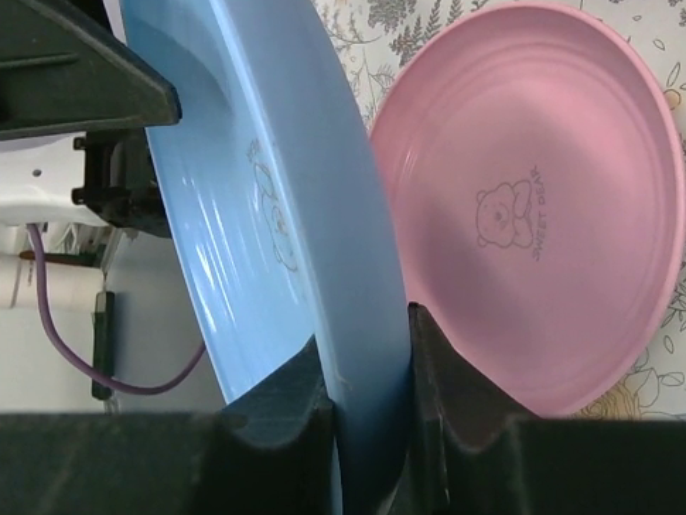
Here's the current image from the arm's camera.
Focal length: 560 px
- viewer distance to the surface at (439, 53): 0.292 meters.
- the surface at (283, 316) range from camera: 0.205 meters.
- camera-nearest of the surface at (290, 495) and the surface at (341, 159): The surface at (290, 495).
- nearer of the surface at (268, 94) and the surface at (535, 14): The surface at (268, 94).
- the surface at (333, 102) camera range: 0.092 meters.
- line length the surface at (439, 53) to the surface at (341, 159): 0.228 meters.
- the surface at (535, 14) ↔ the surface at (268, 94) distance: 0.202 meters.
